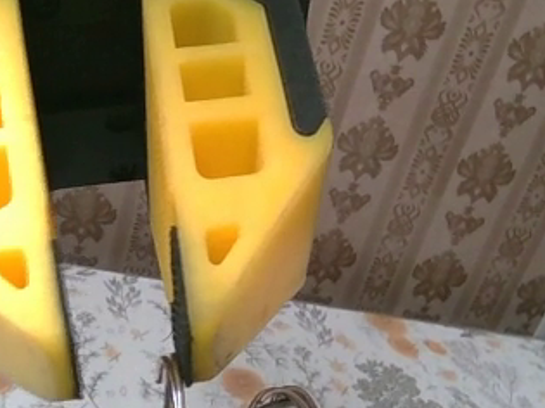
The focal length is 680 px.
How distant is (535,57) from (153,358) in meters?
0.496

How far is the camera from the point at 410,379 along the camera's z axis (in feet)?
2.141

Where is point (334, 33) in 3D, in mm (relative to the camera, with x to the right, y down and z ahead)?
(60, -169, 687)

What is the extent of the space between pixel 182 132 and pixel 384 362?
60.1 cm

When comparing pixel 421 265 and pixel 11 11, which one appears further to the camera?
pixel 421 265

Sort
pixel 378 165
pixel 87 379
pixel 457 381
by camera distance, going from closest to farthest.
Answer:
pixel 87 379 → pixel 457 381 → pixel 378 165

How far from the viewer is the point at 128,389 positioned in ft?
1.701

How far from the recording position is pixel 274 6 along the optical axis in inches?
4.55

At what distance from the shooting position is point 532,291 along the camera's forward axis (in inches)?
34.43

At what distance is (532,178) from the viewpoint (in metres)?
0.803

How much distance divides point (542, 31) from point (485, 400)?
0.371 m

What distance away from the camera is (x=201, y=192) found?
96 millimetres

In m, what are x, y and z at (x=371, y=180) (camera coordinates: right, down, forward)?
(0.105, -0.026, 0.767)

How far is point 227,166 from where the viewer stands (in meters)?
0.107

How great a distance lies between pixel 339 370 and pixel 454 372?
128 mm

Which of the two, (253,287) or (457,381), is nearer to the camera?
(253,287)

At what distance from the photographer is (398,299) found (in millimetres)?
844

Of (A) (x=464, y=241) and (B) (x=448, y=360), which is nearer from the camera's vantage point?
(B) (x=448, y=360)

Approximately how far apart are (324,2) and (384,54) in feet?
0.277

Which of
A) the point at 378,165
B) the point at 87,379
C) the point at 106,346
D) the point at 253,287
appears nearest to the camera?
the point at 253,287

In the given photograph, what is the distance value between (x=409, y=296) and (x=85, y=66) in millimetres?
744

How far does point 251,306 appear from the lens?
100mm

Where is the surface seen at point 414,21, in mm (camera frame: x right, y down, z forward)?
(138, -182, 698)
